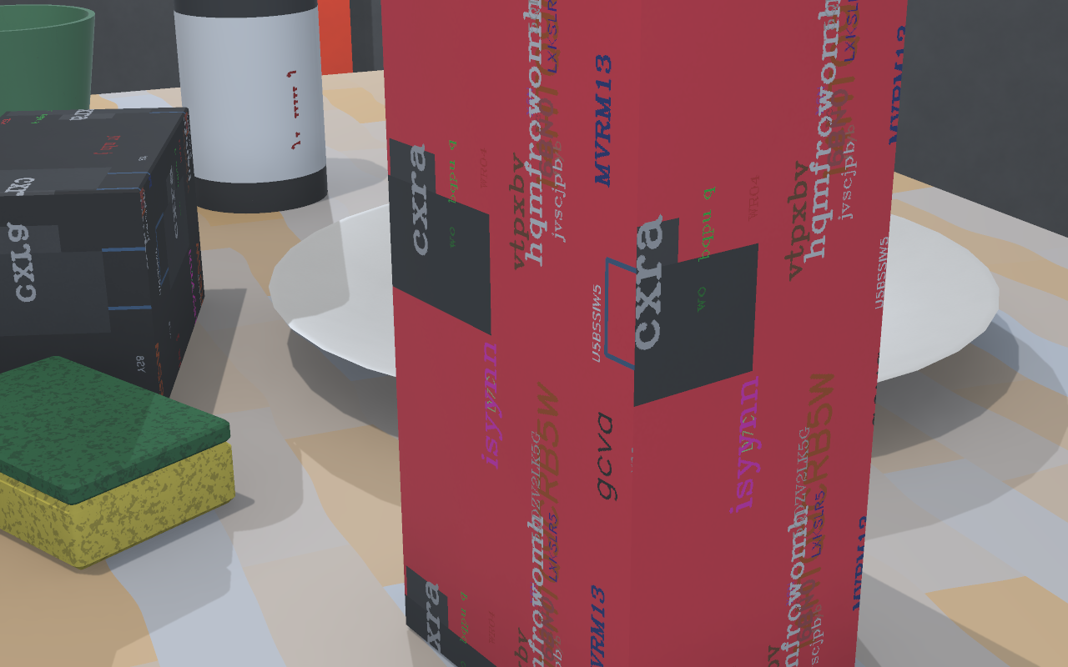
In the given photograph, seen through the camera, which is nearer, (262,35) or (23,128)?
(23,128)

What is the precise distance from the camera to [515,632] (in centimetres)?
33.6

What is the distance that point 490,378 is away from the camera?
0.322m

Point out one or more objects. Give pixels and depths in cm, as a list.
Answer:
- box (99, 241): 47.7 cm

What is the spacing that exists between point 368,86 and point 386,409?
1.782 ft

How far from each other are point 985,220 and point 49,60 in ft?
1.487

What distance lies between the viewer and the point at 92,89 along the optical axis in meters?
3.552

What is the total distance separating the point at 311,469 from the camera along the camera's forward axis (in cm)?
46.4

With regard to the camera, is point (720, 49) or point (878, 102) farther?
point (878, 102)

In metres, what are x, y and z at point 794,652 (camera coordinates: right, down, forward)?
(0.057, 0.069, 0.332)

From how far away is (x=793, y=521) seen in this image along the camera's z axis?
319mm

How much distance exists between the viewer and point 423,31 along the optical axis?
31.4 centimetres

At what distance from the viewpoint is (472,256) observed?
31.7cm

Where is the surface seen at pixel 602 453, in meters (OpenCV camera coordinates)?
(0.013, 0.023, 0.294)

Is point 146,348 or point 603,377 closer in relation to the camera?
point 603,377

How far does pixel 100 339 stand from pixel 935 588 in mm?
267

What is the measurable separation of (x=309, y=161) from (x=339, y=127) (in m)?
0.169

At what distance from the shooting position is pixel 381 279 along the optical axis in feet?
1.971
